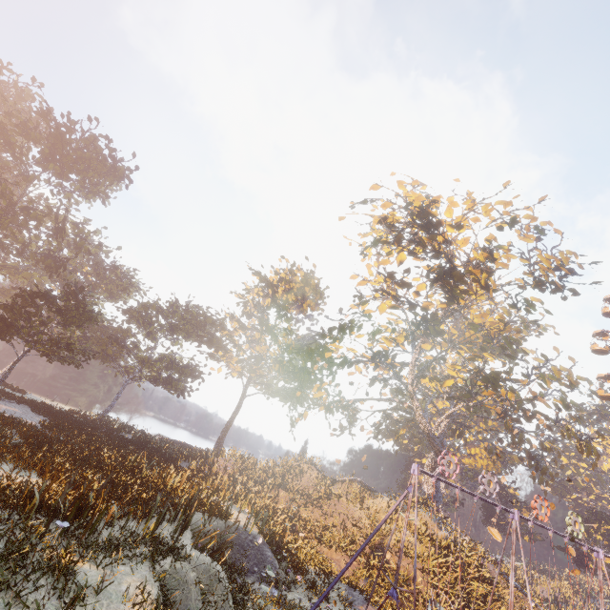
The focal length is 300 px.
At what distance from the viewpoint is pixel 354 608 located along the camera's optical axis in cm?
1329

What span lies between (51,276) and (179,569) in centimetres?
3447

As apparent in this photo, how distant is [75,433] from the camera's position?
1847 cm

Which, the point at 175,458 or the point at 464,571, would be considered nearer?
the point at 464,571

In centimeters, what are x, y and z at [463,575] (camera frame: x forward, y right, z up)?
(1919, 998, -1700)

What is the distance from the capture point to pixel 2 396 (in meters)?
20.8

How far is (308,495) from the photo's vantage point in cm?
2464

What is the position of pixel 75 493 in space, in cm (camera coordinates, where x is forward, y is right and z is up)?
(950, -714, -586)

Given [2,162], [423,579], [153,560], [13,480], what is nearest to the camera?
[153,560]

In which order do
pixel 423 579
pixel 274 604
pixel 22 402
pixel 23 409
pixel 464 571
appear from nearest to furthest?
pixel 274 604 → pixel 423 579 → pixel 464 571 → pixel 23 409 → pixel 22 402

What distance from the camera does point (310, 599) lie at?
12453 millimetres

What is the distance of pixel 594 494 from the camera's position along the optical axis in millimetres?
61375

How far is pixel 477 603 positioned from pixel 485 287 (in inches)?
786

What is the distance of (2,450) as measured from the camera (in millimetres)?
10594

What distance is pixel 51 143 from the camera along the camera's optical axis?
103 ft

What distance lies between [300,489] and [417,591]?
10293 mm

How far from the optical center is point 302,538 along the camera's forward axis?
1970cm

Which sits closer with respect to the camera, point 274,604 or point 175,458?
point 274,604

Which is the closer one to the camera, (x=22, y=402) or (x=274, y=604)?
(x=274, y=604)

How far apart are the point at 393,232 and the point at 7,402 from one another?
29526mm

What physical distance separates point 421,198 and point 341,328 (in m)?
9.90

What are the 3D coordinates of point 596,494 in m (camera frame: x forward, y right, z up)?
(61.38, 58.59, -38.07)

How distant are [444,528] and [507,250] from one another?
21.3 meters
